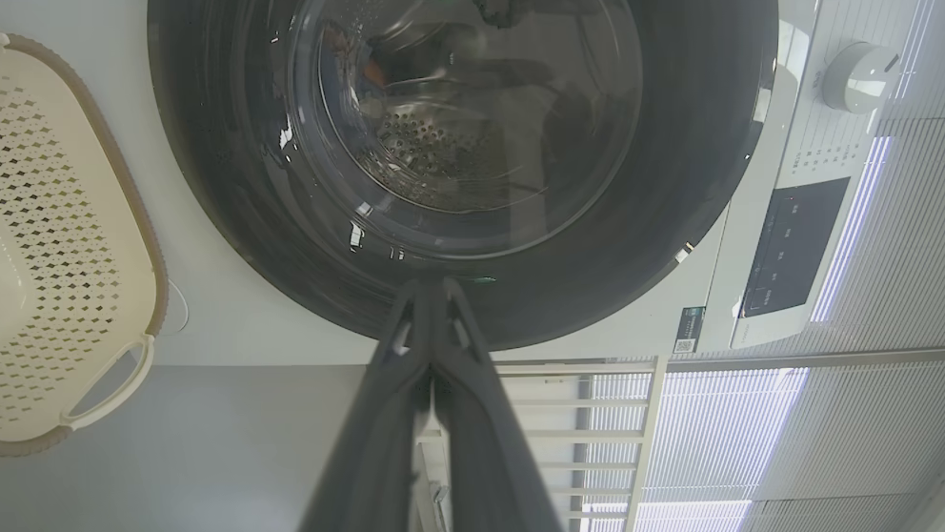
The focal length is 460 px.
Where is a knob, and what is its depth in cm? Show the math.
Pixel: (865, 71)
Edges: (853, 112), (870, 44)
Size in the image = √((870 - 853)² + (112 - 44)²) = 70 px
Physical size ≈ 5.5 cm
Distance from the camera = focal length · physical size / size in the image = 460 · 5.5 / 70 = 36.1 cm
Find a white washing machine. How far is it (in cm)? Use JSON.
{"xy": [713, 277], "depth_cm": 47.5}
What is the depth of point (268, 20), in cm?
35.9
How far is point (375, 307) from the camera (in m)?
0.47
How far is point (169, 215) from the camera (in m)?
0.47
